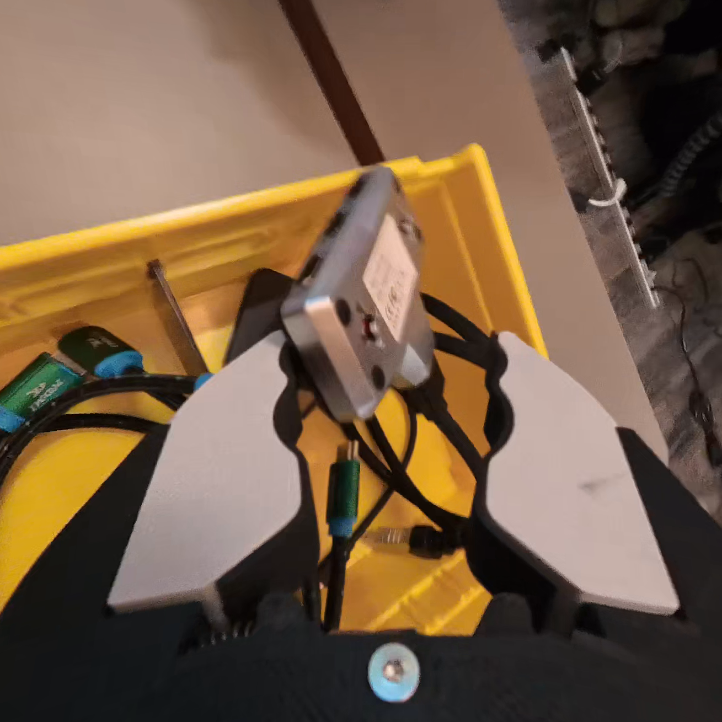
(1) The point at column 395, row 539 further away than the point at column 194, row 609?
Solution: Yes.
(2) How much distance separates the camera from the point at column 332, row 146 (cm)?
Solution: 27.8 cm.
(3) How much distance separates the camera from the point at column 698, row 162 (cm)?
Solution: 141.5 cm.
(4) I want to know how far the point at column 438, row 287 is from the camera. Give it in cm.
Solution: 24.7 cm.
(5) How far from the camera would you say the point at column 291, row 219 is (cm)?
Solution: 18.2 cm.
